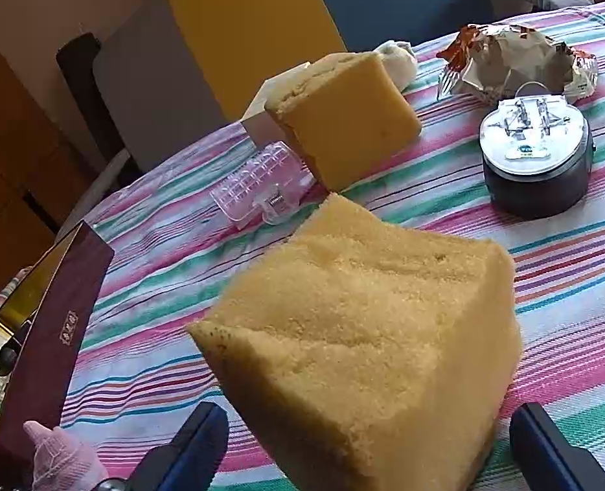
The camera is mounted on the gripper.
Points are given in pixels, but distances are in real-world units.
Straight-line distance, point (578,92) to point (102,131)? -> I get 1.373 metres.
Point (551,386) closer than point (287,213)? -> Yes.
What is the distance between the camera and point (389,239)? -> It's about 0.100 metres away.
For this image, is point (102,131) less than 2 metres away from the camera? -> Yes.
